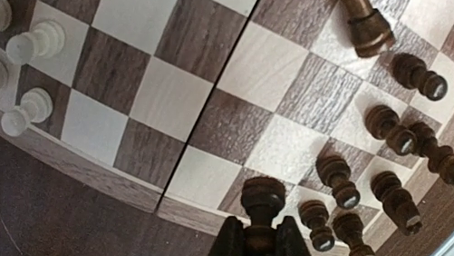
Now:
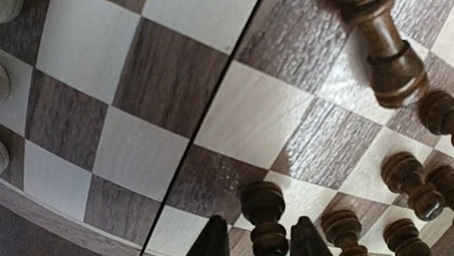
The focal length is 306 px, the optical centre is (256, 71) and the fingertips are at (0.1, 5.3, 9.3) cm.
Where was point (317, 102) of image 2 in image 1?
[312, 57]
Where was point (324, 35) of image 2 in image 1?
[316, 5]
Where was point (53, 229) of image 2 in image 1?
[82, 177]
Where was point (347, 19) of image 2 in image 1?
out of view
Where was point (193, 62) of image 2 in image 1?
[220, 21]
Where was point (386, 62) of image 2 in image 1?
[361, 21]
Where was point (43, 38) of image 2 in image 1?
[101, 2]
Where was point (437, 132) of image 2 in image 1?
[407, 85]
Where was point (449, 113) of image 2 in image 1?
[416, 69]
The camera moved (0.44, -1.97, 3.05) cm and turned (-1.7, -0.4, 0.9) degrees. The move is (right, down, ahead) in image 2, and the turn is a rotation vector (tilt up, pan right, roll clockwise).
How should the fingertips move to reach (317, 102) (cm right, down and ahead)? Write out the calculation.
Same point in image 1: (312, 57)
Lens distortion: small
Corrected for the turn = (312, 57) rotated by (1.7, 0.4, -0.9) degrees = (314, 47)
Shift in y = 47 - 102 = -55 px
Pixels from centre = 47 - 71 = -24 px
Depth = (focal length * move down - pixels from centre * move ahead) / shift = (306 * (-1.97) - (-24) * 3.05) / (-55) = (-602.82 - (-73.2)) / (-55) = -529.62 / (-55) = 9.6 cm
Right of the camera = (x - centre x) * depth / focal length = (317 - 256) * 9.6 / 306 = 1.9 cm
Down from the camera = (y - centre y) * depth / focal length = (102 - 71) * 9.6 / 306 = 1.0 cm
From the fingertips = (right, down, depth) - fingertips = (1.9, 1.0, 9.6) - (0.1, 5.3, 9.3) = (1.8, -4.3, 0.3) cm
Would closing now pinch that exact spot? no
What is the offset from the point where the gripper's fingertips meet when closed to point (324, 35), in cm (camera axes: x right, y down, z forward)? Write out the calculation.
Same point in image 1: (316, 5)
Lens distortion: small
Corrected for the turn = (316, 5) rotated by (1.7, 0.4, -0.9) degrees = (318, -6)
Shift in y = -6 - 35 = -41 px
Pixels from centre = -6 - 71 = -77 px
Depth = (focal length * move down - pixels from centre * move ahead) / shift = (306 * (-1.97) - (-77) * 3.05) / (-41) = (-602.82 - (-234.85)) / (-41) = -367.97 / (-41) = 9.0 cm
Right of the camera = (x - centre x) * depth / focal length = (324 - 256) * 9.0 / 306 = 2.0 cm
Down from the camera = (y - centre y) * depth / focal length = (35 - 71) * 9.0 / 306 = -1.1 cm
From the fingertips = (right, down, depth) - fingertips = (2.0, -1.1, 9.0) - (0.1, 5.3, 9.3) = (1.9, -6.4, -0.3) cm
Would closing now pinch that exact spot? no
